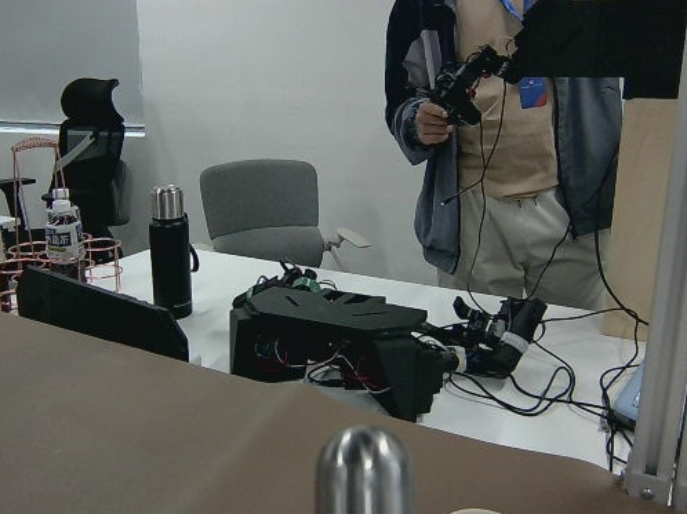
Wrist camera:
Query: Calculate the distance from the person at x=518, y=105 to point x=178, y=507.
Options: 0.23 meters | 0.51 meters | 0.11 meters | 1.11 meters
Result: 1.11 meters
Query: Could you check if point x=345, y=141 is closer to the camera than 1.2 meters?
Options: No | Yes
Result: No
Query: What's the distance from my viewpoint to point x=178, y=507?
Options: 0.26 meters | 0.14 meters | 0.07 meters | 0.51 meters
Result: 0.51 meters
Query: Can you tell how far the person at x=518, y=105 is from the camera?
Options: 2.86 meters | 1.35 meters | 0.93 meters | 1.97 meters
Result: 1.35 meters
